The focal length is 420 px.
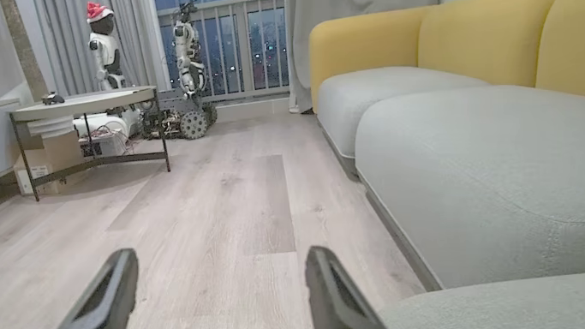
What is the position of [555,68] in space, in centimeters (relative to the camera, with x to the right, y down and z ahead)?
(81.8, -30.0, 151.6)

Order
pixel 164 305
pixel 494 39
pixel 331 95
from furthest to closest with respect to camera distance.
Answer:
1. pixel 331 95
2. pixel 494 39
3. pixel 164 305

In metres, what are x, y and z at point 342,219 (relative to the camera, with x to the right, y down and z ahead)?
(0.163, 0.191, 1.484)

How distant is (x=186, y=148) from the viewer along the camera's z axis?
278.9cm

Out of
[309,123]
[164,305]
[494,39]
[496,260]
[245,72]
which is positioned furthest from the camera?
[245,72]

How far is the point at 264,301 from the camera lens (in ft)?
3.420

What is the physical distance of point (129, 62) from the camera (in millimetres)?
3534

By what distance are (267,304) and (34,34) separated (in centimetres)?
298.1

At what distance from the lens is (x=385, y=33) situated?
108.14 inches

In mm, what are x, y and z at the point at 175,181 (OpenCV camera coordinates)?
(-593, 86, 2099)

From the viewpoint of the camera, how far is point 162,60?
3607mm

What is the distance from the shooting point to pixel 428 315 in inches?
16.32

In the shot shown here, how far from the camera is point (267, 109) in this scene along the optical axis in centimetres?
379.4

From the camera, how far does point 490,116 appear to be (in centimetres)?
109.7

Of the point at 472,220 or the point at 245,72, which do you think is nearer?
the point at 472,220

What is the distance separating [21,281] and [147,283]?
45.2cm

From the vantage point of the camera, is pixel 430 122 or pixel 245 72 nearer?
pixel 430 122

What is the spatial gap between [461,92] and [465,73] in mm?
709

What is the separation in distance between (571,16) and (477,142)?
2.623 feet

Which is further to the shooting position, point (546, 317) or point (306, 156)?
point (306, 156)

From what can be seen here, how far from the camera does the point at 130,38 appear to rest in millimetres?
3498

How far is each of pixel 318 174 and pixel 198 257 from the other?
841mm

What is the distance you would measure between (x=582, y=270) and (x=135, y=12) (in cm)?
361.2
